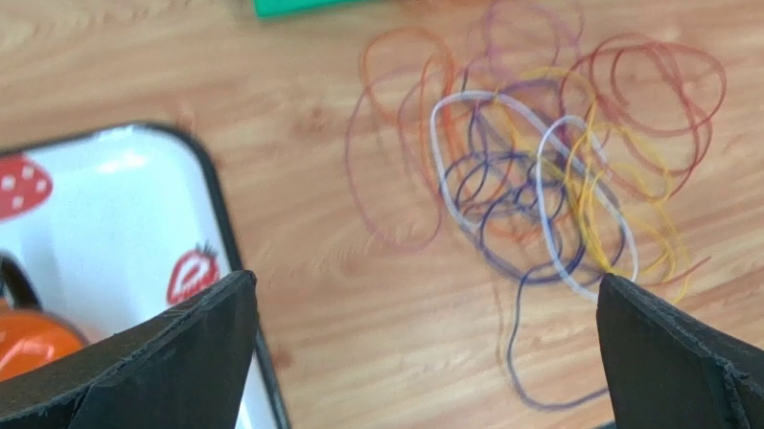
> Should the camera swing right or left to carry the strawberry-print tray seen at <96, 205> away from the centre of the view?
Right.
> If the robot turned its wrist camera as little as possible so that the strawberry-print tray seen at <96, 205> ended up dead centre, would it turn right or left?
Left.
